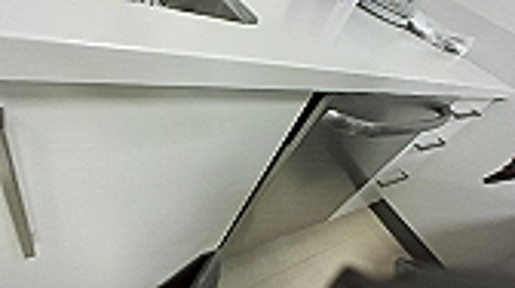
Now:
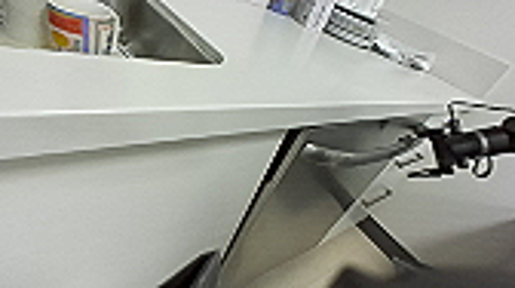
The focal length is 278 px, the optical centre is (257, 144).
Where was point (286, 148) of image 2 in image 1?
[309, 114]
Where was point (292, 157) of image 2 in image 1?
[313, 122]
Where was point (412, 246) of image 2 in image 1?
[422, 233]
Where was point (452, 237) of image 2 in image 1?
[464, 227]
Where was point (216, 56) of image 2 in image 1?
[249, 17]
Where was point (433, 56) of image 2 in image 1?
[472, 41]
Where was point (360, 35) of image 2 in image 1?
[395, 12]
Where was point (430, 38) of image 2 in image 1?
[472, 21]
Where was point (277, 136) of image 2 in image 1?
[301, 100]
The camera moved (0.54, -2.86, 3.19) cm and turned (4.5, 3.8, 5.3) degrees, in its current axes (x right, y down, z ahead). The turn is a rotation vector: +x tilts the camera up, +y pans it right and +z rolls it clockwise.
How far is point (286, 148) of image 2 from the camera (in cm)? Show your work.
In image 1: (309, 114)
Lens distortion: small
With the camera's turn undone = (309, 114) rotated by (-4.5, -3.8, -5.3) degrees = (288, 132)
Parallax in y = 132 - 148 = -16 px
Pixels from centre = 132 - 144 = -12 px
Depth = (focal length * move down - pixels from centre * move ahead) / parallax = (278 * (-2.86) - (-12) * 3.19) / (-16) = (-795.08 - (-38.28)) / (-16) = -756.8 / (-16) = 47.3 cm
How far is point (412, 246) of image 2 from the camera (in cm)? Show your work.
In image 1: (422, 233)
Lens distortion: small
With the camera's turn undone = (422, 233) rotated by (-4.5, -3.8, -5.3) degrees = (410, 239)
Parallax in y = 239 - 246 = -7 px, too small to triangulate
Estimated depth ~ 139.2 cm
